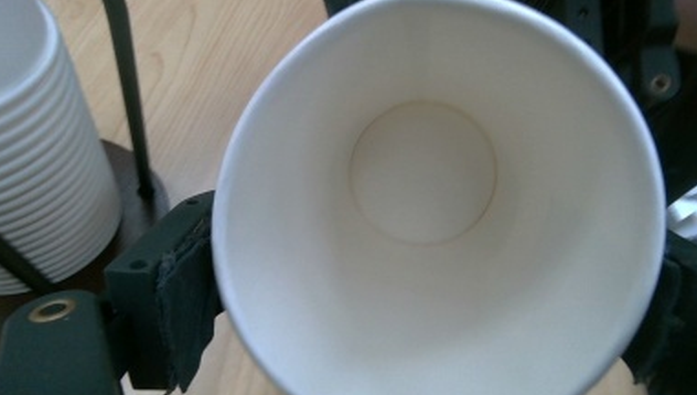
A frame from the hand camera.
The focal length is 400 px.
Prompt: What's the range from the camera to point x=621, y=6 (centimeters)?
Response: 9.6 cm

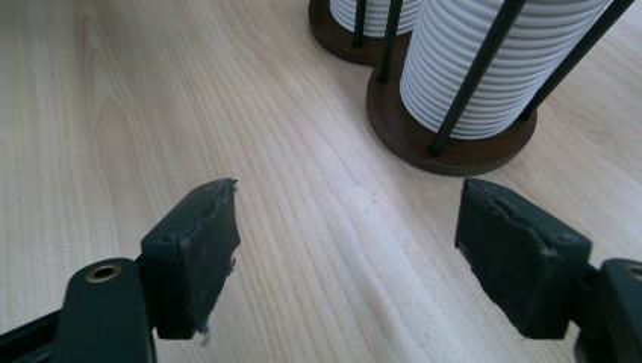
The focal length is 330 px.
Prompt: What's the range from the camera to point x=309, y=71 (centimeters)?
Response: 24.6 cm

